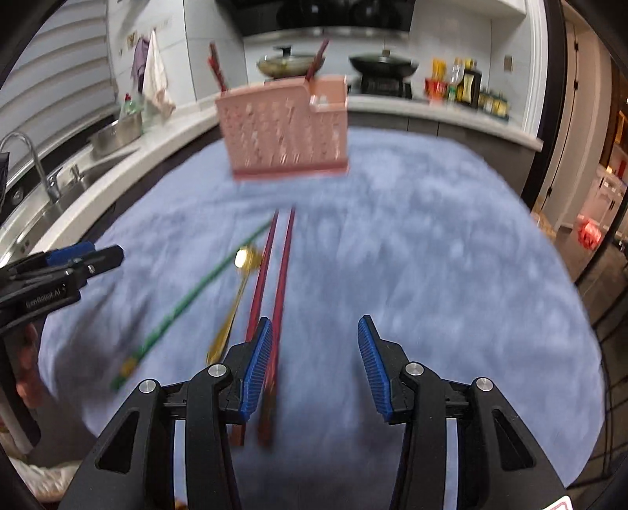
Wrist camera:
(1) Could you work out the distance between the surface at (206, 337) and the surface at (459, 157), in centimetres? Leave out the unit.
Solution: 52.6
(2) Who's farther from the camera here, the surface at (451, 87) or the surface at (459, 157)?
Solution: surface at (451, 87)
(3) Find the depth of the surface at (510, 164). Use centimetres. Leave out the unit.
Solution: 72.5
(4) Is the surface at (213, 136) farther from the camera than the surface at (206, 337)? True or false?
Solution: True.
